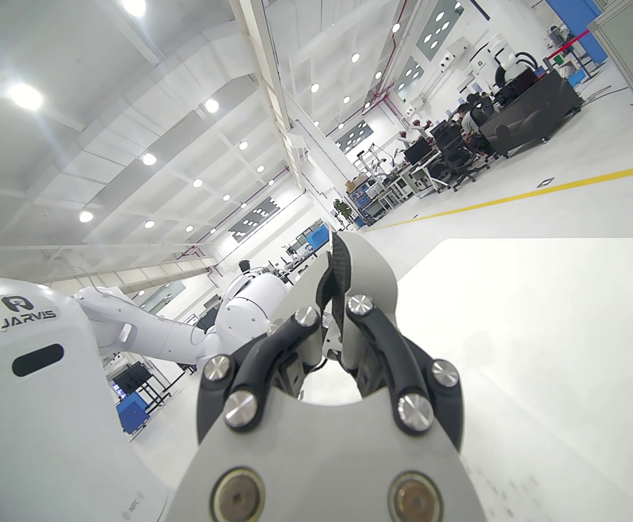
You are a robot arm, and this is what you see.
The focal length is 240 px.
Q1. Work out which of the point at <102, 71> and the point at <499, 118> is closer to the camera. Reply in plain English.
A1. The closer one is the point at <102, 71>.

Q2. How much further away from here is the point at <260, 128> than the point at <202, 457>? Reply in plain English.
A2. I'd say 5.01 m.

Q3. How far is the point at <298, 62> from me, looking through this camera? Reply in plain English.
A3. It's roughly 3.88 m from the lens.

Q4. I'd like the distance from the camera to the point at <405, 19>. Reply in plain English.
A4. Maybe 4.75 m.

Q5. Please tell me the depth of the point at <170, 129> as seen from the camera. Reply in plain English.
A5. Around 3.50 m.

